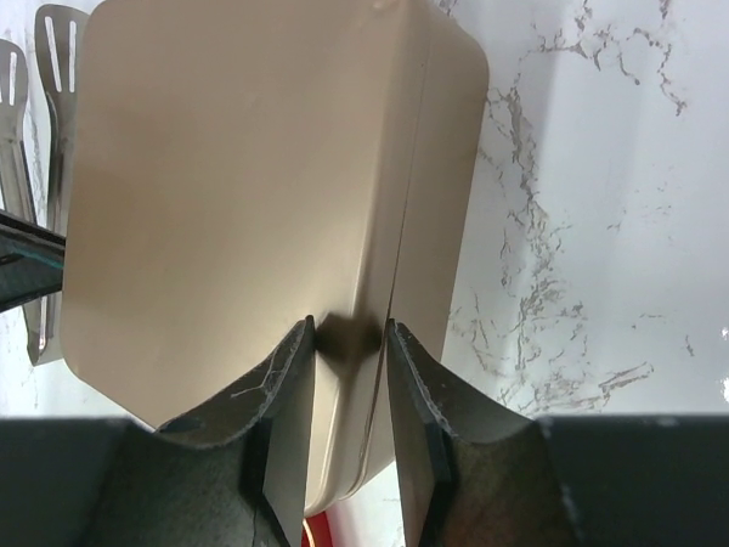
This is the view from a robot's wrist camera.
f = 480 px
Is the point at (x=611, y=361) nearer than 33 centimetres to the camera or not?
yep
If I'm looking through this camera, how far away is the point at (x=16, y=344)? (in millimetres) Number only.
453
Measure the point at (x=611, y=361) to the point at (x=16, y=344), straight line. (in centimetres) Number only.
51.4
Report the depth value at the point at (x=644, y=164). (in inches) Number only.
6.2
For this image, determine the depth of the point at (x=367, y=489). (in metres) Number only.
0.231
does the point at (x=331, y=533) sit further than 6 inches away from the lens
yep
